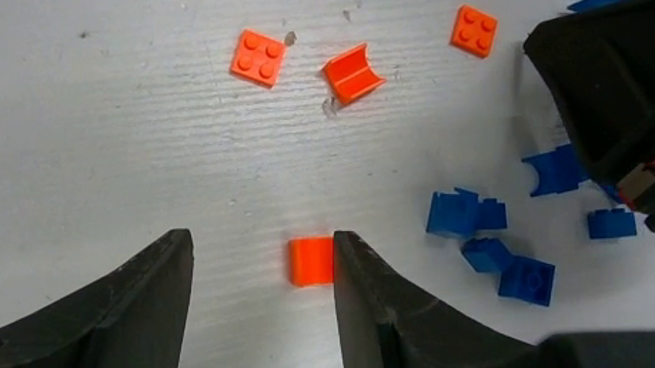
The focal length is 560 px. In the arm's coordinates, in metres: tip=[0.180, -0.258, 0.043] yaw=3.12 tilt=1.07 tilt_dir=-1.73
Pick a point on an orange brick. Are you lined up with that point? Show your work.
Orange brick: at (311, 253)
Where the gripper would land if lowered vertically: (245, 249)
Gap right in the image ≈ 0.022 m
Gap up in the image ≈ -0.002 m
Image right, in the arm's axes = (cos(yaw), sin(yaw)) = (cos(3.12), sin(3.12)) = (-1.000, 0.022)
Image up, in the arm's axes = (-sin(yaw), cos(yaw)) = (-0.022, -1.000)
Move = gap right * image right + gap up * image up = 0.022 * (-1.000, 0.022) + (-0.002) * (-0.022, -1.000) = (-0.022, 0.002) m
Goal = tip + move = (0.180, -0.258) + (-0.022, 0.002) = (0.158, -0.256) m
Length of the move = sqrt((-0.022)^2 + 0.002^2) = 0.022 m
Lined up (within 0.02 m)? 0.022 >= 0.02, so no
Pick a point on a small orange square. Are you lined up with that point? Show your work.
Small orange square: at (477, 27)
Where the gripper would land if lowered vertically: (245, 249)
Gap right in the image ≈ 0.090 m
Gap up in the image ≈ 0.087 m
Image right, in the arm's axes = (cos(yaw), sin(yaw)) = (cos(3.12), sin(3.12)) = (-1.000, 0.022)
Image up, in the arm's axes = (-sin(yaw), cos(yaw)) = (-0.022, -1.000)
Move = gap right * image right + gap up * image up = 0.090 * (-1.000, 0.022) + 0.087 * (-0.022, -1.000) = (-0.092, -0.085) m
Goal = tip + move = (0.180, -0.258) + (-0.092, -0.085) = (0.088, -0.343) m
Length of the move = sqrt((-0.092)^2 + (-0.085)^2) = 0.125 m
Lined up (within 0.02 m)? 0.125 >= 0.02, so no
